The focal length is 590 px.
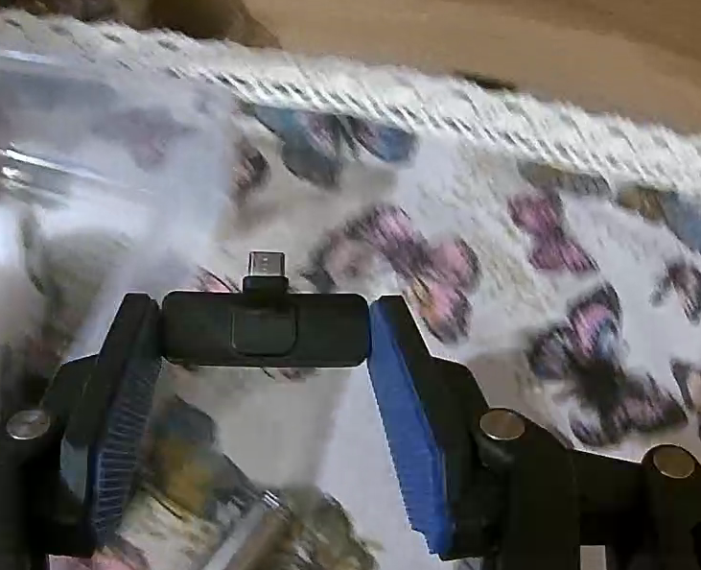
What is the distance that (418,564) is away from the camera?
19.5cm

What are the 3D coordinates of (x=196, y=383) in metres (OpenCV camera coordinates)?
(-0.058, 0.039, 0.223)

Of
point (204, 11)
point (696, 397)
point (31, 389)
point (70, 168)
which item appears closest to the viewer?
point (31, 389)

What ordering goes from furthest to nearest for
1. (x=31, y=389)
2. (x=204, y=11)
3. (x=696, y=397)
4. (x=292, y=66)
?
1. (x=204, y=11)
2. (x=292, y=66)
3. (x=696, y=397)
4. (x=31, y=389)

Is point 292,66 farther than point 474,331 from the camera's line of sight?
Yes

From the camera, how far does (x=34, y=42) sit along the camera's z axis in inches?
10.92

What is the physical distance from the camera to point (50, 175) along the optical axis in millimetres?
267

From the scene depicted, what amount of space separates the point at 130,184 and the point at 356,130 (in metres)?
0.120

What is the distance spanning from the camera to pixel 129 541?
0.184 metres

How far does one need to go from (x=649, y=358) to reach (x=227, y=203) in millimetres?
214

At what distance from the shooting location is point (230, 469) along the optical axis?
0.675 ft

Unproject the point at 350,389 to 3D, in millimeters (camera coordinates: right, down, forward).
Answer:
(1, 41, 232)

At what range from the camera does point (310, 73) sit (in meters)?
0.309

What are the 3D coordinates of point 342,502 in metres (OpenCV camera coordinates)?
(-0.001, 0.079, 0.205)

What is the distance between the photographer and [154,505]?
0.193m

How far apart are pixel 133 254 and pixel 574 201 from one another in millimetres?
226

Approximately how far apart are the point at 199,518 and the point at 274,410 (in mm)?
51

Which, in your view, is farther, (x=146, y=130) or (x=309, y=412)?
(x=146, y=130)

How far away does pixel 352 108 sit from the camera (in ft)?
1.039

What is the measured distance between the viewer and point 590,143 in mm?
313

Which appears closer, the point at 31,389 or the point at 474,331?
the point at 31,389

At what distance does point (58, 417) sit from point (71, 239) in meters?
0.194

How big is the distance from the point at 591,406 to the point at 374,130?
0.587 feet
